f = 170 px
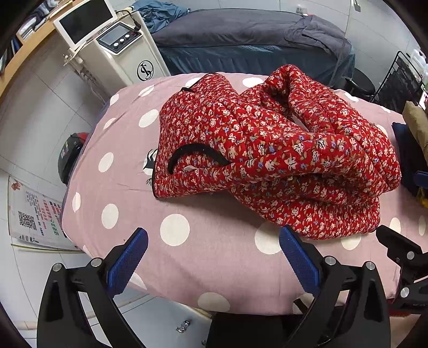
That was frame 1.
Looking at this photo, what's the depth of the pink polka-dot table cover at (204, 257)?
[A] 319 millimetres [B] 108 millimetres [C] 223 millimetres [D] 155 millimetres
[A] 319 millimetres
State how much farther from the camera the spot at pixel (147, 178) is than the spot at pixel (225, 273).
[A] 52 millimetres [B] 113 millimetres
[B] 113 millimetres
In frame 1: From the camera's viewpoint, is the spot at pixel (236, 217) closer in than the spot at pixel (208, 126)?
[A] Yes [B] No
[B] No
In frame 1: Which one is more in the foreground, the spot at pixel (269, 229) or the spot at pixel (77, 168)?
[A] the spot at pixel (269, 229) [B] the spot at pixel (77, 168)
[A] the spot at pixel (269, 229)
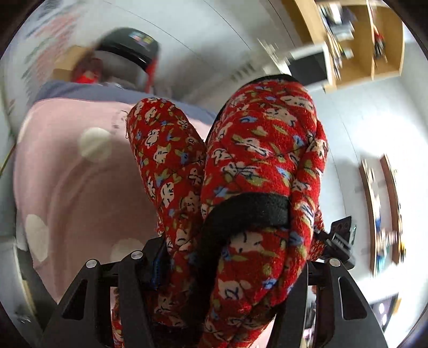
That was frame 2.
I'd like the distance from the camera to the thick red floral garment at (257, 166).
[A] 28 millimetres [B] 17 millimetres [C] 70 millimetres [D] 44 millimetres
[C] 70 millimetres
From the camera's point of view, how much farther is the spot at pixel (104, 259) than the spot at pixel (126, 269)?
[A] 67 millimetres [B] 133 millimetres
[B] 133 millimetres
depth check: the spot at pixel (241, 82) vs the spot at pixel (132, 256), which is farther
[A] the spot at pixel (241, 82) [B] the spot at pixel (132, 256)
[A] the spot at pixel (241, 82)
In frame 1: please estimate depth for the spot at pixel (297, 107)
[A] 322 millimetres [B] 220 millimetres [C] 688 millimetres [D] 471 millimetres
[B] 220 millimetres
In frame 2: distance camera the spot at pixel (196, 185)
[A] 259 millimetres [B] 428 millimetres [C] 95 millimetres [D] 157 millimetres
[C] 95 millimetres
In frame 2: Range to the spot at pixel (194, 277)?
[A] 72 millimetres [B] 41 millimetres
[A] 72 millimetres
